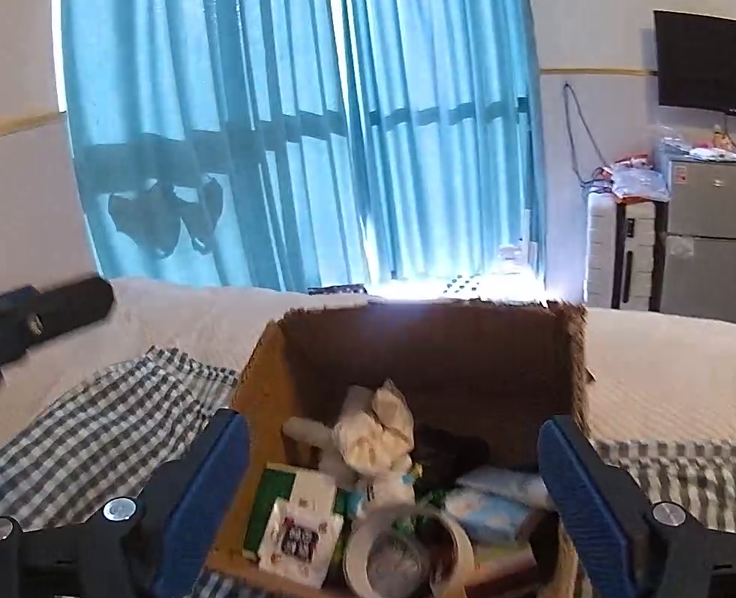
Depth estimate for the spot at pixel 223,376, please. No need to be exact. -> 0.60 m
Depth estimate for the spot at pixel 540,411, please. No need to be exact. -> 0.41 m
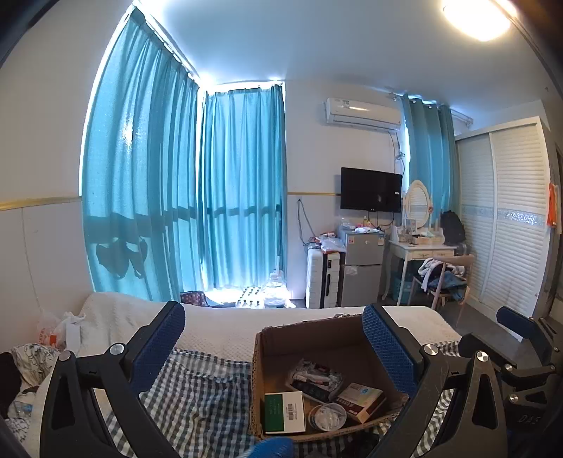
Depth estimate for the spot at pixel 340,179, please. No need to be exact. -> 2.13 m
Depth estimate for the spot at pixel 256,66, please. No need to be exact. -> 1.65 m
